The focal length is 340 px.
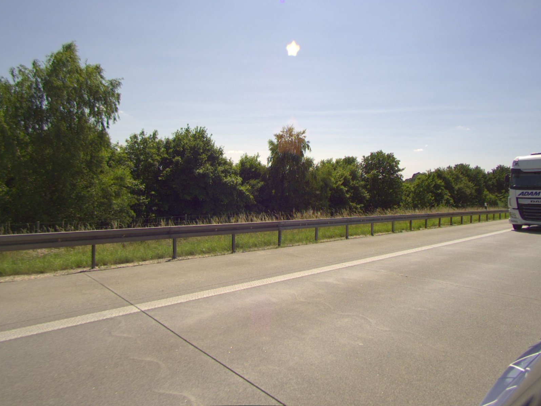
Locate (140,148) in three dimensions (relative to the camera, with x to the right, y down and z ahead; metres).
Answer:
(-13.73, -5.55, 34.50)

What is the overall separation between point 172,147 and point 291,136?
13.9 m

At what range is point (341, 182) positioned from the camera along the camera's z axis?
160ft

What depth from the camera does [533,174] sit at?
64.0 feet

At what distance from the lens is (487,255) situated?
953 centimetres

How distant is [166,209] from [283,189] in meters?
12.9

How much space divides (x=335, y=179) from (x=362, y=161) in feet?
41.0

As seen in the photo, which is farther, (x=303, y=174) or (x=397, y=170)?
(x=397, y=170)

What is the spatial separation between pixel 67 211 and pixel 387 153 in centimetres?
5293

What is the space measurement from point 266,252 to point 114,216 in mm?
16017

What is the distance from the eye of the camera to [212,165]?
117 feet

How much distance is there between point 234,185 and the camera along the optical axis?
33829 millimetres

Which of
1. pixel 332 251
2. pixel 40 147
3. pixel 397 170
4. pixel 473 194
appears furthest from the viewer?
pixel 473 194

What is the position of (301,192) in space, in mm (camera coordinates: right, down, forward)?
(3494, -1209, 38472)

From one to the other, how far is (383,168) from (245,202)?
31312 millimetres

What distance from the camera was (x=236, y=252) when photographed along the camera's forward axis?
992 centimetres

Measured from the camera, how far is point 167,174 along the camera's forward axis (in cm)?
3669

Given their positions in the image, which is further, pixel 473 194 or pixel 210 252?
pixel 473 194

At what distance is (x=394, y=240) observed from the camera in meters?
12.6

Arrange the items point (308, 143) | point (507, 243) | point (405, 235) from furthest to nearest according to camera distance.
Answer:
point (308, 143) → point (405, 235) → point (507, 243)

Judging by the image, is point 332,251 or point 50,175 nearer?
point 332,251

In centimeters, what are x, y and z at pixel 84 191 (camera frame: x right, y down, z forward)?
(-1256, -76, 2193)

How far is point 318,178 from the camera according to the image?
38758 millimetres
